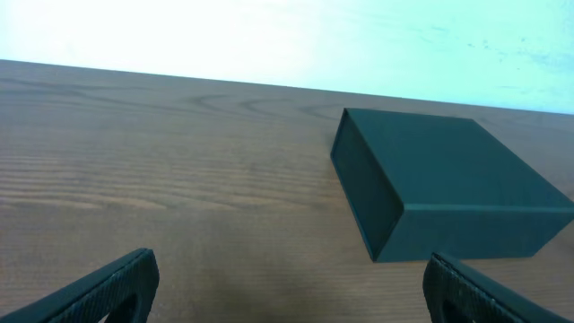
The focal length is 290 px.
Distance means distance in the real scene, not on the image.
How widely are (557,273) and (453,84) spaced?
0.490 meters

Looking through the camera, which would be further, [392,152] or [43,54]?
[43,54]

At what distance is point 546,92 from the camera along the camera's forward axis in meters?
0.748

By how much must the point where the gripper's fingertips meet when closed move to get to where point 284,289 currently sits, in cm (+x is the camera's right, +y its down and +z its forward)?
(-0.3, 8.0, 16.4)

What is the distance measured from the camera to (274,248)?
0.292 meters

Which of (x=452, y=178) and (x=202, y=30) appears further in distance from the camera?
(x=202, y=30)

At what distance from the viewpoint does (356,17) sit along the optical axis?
1.891ft

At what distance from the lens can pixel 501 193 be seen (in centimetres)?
28.9

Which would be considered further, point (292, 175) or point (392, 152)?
point (292, 175)

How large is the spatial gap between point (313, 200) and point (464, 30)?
21.66 inches

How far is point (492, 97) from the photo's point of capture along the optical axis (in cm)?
73.2

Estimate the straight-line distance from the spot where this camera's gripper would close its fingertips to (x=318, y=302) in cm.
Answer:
18.4

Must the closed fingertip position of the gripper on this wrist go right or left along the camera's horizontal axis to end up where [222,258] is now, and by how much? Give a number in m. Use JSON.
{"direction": "left", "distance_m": 0.061}

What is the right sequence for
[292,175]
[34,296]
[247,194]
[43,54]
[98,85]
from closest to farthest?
[34,296], [247,194], [292,175], [98,85], [43,54]

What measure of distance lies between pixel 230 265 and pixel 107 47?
19.47 inches

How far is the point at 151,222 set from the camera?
29.1cm

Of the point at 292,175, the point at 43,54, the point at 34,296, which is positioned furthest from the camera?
the point at 43,54

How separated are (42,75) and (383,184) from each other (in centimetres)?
57.0

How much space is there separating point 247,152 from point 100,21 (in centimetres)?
38.0

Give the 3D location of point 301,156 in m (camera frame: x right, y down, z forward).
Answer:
(0.018, -0.008, 0.425)

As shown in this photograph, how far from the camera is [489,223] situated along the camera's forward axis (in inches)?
11.03

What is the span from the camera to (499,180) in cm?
30.6

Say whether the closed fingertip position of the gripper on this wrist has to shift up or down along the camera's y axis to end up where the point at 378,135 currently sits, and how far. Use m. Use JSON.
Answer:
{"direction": "up", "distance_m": 0.065}

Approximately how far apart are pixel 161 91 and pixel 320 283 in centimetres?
42.1

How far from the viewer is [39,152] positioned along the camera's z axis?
0.340 metres

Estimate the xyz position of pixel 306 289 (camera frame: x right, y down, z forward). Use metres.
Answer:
(0.015, 0.115, 0.263)

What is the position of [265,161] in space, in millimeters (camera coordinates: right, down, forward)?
(-33, -1, 401)
